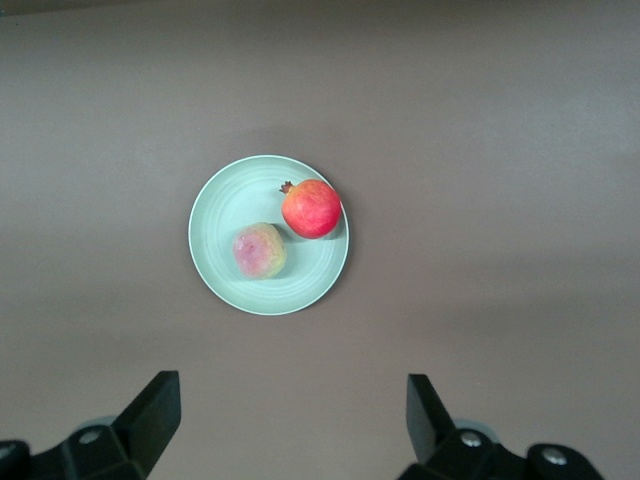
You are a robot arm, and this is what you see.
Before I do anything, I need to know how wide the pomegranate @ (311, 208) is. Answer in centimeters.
7.8 centimeters, roughly.

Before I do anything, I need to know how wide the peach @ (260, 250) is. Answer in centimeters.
6.6 centimeters, roughly.

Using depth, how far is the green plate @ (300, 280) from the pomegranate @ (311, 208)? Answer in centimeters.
Around 13.0 centimeters.

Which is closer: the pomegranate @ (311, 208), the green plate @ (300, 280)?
I'd say the pomegranate.

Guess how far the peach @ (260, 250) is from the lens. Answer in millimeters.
505 millimeters, roughly.

